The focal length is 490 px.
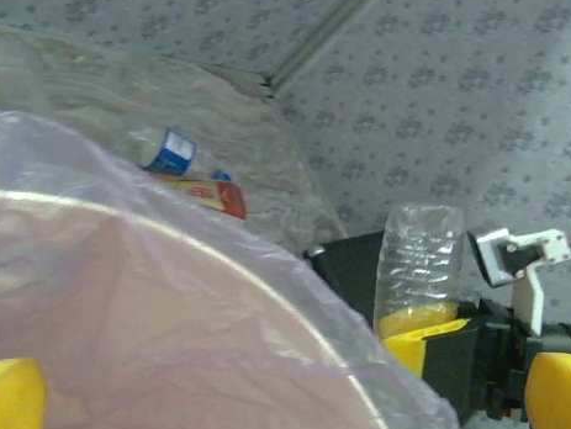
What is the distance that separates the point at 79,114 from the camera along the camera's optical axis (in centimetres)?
56.8

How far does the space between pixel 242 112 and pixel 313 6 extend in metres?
0.23

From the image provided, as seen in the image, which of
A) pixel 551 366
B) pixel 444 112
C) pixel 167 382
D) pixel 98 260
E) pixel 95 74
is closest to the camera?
pixel 551 366

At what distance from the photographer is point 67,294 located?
0.20m

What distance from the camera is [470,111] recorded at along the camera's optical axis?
0.76 m

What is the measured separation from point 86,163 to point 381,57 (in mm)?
777

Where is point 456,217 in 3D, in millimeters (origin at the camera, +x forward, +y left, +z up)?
(384, -135, -2)

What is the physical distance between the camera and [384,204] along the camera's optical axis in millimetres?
871

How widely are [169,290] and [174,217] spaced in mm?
40

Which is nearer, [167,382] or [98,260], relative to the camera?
[98,260]

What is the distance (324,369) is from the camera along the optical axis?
0.21m

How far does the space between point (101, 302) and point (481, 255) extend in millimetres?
262

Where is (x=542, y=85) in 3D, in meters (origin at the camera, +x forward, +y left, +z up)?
(0.698, -0.372, 0.187)

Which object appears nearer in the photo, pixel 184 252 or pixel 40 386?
pixel 40 386

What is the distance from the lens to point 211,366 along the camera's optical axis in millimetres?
228

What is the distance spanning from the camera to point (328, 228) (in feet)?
2.64

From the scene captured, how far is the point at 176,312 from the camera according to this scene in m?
0.20
